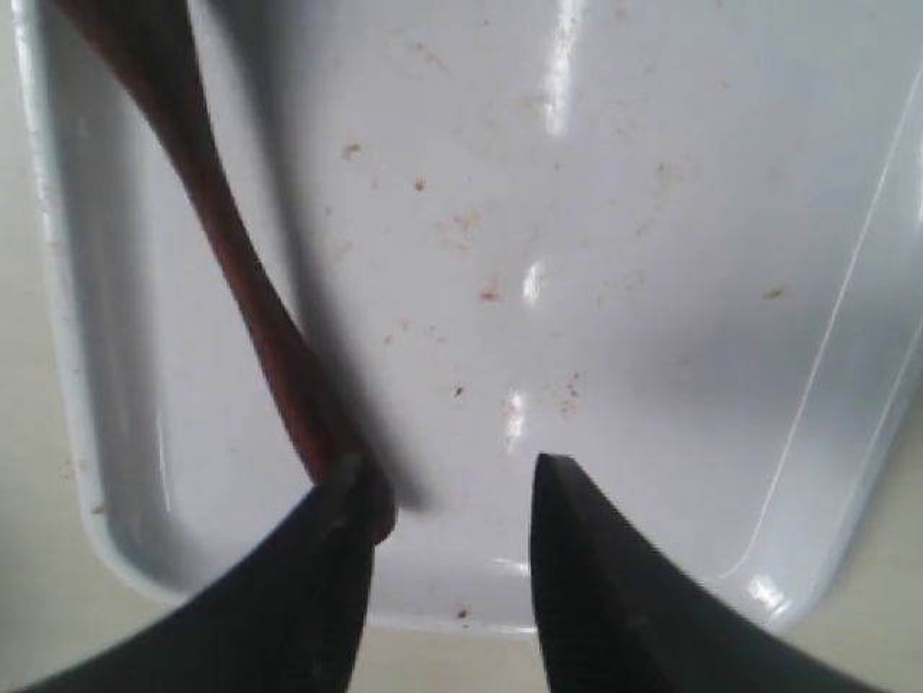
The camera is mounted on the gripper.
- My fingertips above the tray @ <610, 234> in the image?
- no
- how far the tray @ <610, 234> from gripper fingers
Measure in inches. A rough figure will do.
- 3 in
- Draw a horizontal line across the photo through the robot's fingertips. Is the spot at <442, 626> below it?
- yes
